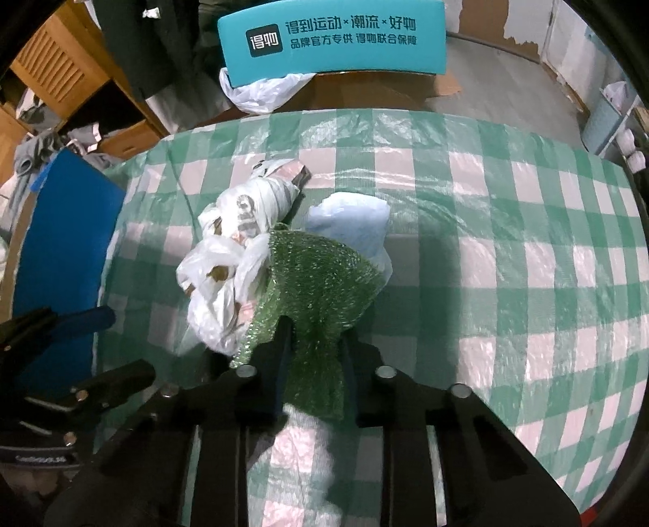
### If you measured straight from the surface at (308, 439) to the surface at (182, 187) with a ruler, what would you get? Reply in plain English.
My estimate is 0.234 metres.

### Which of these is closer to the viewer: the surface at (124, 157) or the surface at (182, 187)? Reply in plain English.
The surface at (182, 187) is closer.

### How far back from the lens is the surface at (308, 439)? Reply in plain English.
Maybe 0.137 metres.

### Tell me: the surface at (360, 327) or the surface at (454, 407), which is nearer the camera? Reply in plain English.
The nearer one is the surface at (454, 407).

